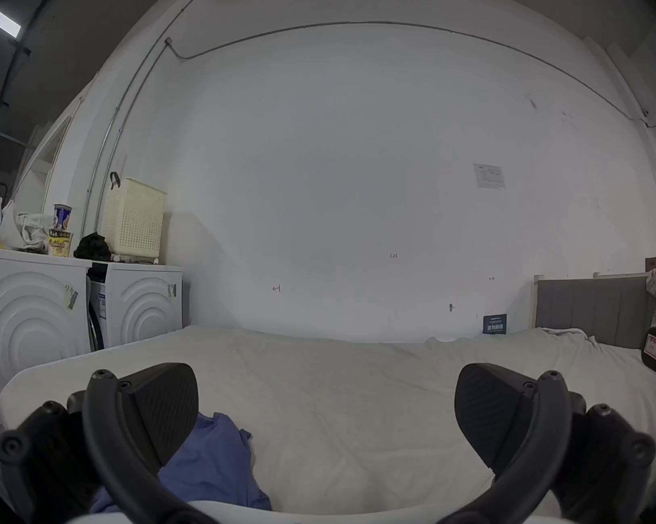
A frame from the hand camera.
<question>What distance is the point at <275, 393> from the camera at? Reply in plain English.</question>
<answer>Roughly 552 millimetres.</answer>
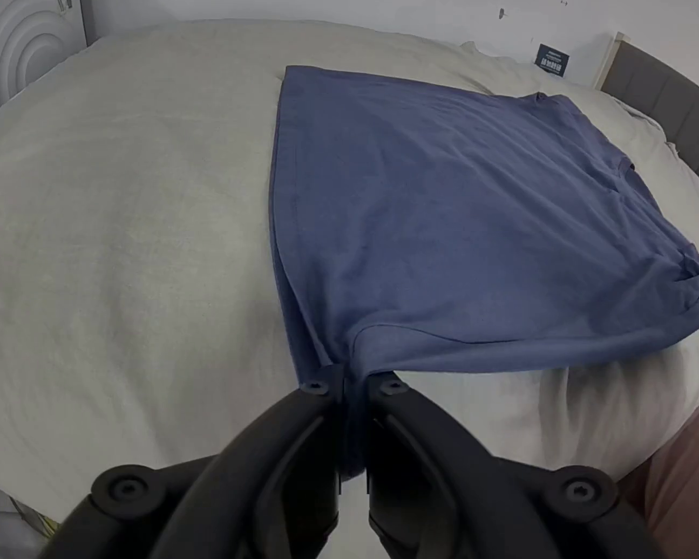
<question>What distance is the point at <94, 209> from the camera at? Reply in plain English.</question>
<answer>Roughly 213 millimetres.</answer>
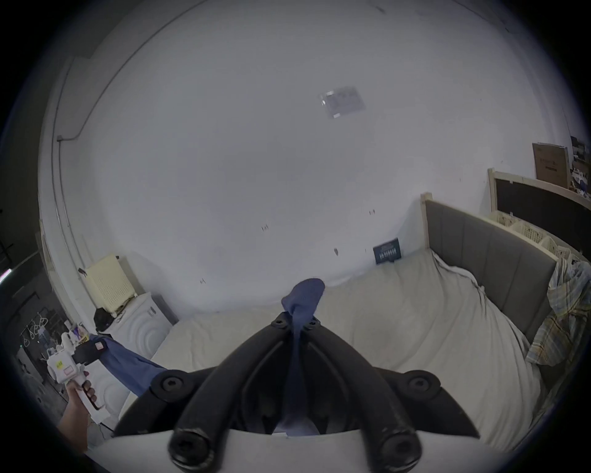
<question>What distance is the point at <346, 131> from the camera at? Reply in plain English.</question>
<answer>Roughly 807 millimetres.</answer>
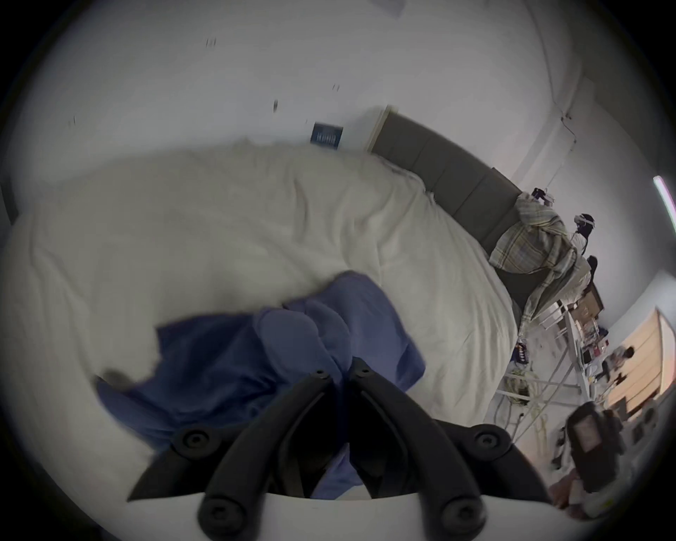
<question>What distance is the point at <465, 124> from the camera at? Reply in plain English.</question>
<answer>Roughly 1192 millimetres.</answer>
